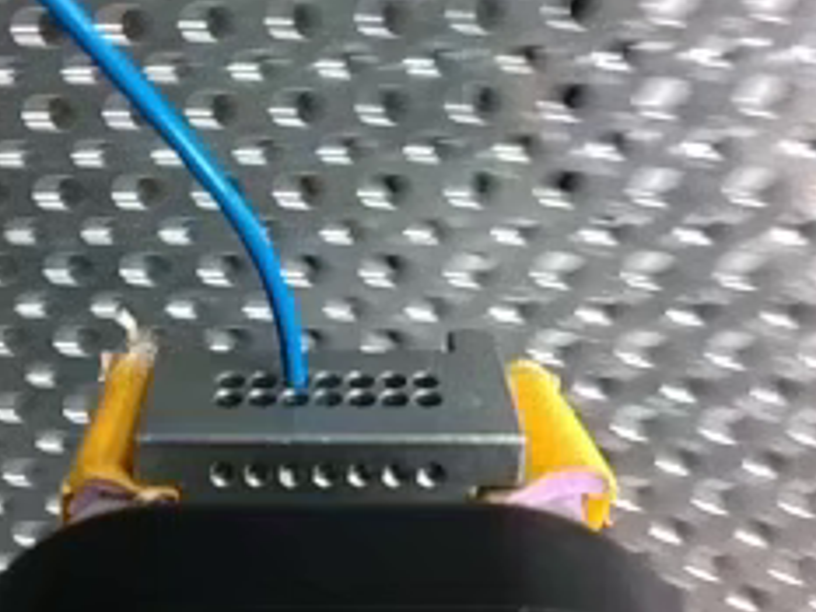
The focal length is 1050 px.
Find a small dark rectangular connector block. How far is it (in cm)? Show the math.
Pixel: (397, 428)
Edges: (141, 429), (516, 424)
Size in pixels = √((516 − 141)² + (429 − 424)²) = 375 px
Real size ≈ 3.8 cm
Depth = focal length × real size ÷ size in pixels = 1050 × 3.8 ÷ 375 = 10.6 cm
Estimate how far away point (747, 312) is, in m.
0.242
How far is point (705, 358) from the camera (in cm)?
24.7
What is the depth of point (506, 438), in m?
0.105
